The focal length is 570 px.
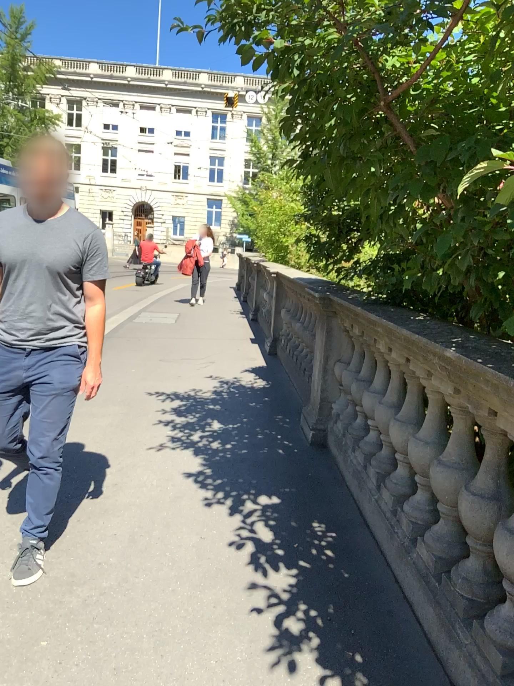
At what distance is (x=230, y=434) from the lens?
4105 millimetres

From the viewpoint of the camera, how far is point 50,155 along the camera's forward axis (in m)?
2.15

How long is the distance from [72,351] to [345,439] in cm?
187

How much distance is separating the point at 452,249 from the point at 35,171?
1598mm

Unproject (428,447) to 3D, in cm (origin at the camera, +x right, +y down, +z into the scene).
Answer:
(68, 43, 229)

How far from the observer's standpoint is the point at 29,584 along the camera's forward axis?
7.35ft

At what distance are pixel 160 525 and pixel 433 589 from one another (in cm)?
131

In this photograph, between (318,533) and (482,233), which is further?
(318,533)

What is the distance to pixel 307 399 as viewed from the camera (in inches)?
191

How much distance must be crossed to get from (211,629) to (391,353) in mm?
1424

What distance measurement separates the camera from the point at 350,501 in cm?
309

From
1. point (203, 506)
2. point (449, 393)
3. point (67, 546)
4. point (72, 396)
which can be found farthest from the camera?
point (203, 506)

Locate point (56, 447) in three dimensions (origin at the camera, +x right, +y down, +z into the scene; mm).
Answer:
(-835, 440, 2365)

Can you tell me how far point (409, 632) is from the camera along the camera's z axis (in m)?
2.08

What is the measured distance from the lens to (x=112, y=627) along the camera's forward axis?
2035 mm

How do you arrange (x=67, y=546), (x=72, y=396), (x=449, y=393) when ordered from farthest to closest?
(x=67, y=546) > (x=72, y=396) > (x=449, y=393)

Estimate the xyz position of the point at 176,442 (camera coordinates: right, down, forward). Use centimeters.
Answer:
(-55, 69, 388)

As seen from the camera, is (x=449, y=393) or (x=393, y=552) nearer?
(x=449, y=393)

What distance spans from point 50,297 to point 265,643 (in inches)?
60.2

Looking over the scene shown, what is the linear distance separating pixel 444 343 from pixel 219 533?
4.72 feet

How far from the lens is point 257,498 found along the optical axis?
3.08 m

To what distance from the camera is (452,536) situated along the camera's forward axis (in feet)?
6.90
